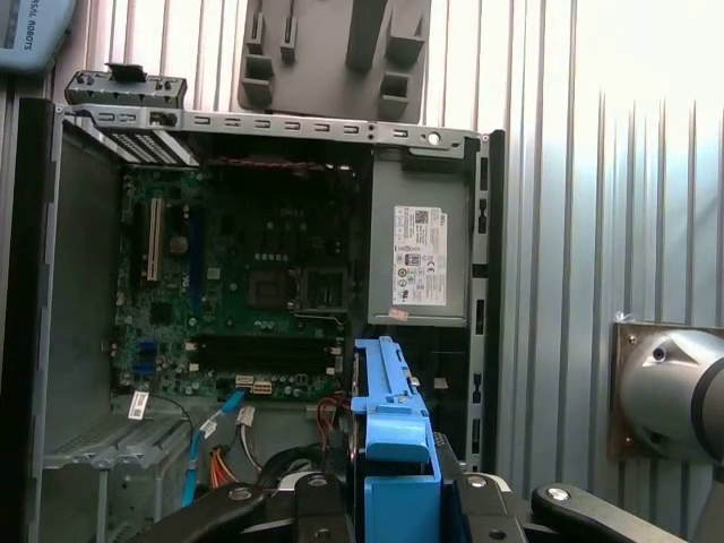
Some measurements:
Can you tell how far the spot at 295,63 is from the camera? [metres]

0.501

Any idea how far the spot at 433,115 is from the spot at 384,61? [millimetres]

84

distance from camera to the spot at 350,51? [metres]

0.479

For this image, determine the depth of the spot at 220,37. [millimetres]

507

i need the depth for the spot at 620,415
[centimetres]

51.9

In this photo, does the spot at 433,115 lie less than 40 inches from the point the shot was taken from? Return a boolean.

True

